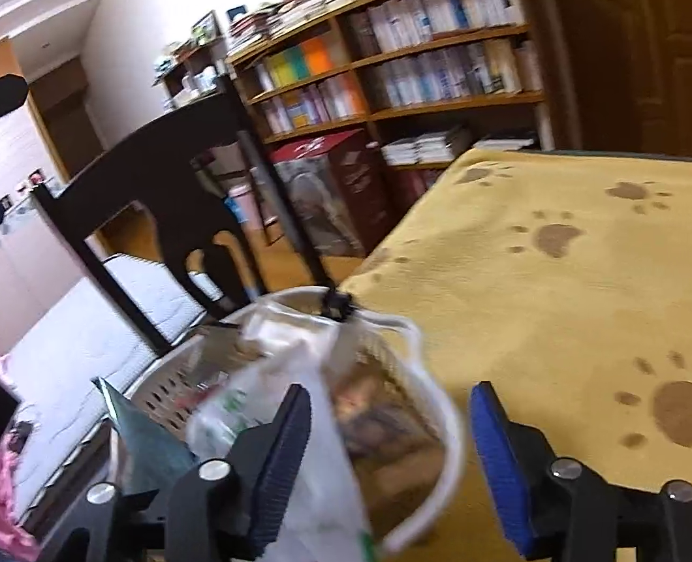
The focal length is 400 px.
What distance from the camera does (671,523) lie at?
46mm

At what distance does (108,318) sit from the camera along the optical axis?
143.1cm

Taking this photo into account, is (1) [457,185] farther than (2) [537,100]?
No

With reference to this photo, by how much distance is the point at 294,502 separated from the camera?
0.123m

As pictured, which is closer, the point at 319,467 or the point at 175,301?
the point at 319,467

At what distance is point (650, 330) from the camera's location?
0.634 ft

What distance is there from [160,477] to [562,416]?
198 mm

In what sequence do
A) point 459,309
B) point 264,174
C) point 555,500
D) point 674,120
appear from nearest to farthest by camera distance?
1. point 555,500
2. point 459,309
3. point 264,174
4. point 674,120

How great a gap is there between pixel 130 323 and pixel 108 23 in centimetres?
424.2

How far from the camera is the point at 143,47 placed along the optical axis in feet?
9.360

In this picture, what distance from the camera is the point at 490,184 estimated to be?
37.2 cm

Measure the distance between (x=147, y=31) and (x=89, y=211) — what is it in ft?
10.813

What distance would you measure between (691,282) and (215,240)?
65.6cm

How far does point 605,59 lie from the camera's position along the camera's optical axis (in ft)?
3.621

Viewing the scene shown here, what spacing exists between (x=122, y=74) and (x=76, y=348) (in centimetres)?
339.9

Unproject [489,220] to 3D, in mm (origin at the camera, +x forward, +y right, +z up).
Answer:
(330, 124, 53)

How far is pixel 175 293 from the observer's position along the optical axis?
138.3 cm

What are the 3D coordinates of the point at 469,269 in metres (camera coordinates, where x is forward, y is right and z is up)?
(0.295, 0.094, 0.009)

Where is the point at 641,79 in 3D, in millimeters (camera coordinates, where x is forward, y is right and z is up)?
(1054, 1074, 774)

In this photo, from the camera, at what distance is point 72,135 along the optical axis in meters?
4.193

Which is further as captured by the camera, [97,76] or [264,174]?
[97,76]

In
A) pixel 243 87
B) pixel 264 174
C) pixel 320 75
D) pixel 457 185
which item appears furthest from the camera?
pixel 243 87

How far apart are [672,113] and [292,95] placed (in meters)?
1.816
